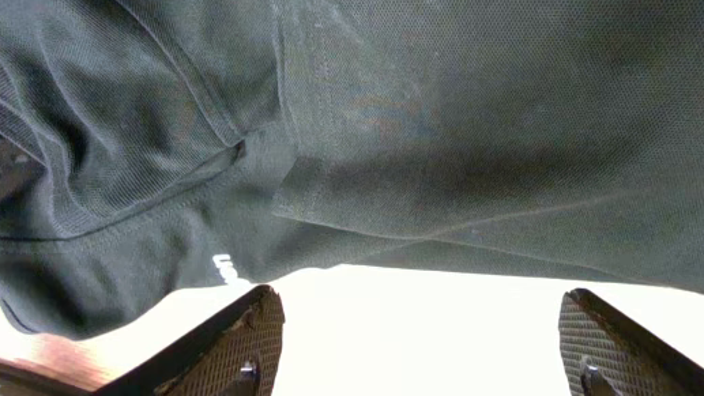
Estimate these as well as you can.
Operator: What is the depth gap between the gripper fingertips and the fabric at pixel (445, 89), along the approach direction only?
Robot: Around 9.0cm.
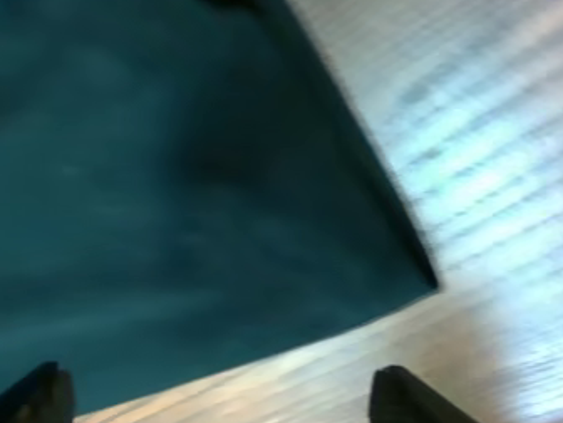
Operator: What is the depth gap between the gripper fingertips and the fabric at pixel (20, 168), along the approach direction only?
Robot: Around 9.7cm.
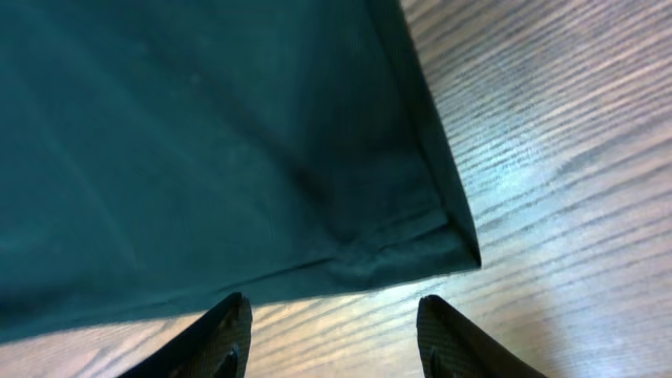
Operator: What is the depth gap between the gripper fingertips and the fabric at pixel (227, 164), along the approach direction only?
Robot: Around 6.1cm.
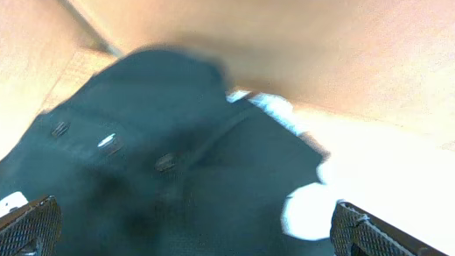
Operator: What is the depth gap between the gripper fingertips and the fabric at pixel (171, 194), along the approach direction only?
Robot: Around 4.9cm.
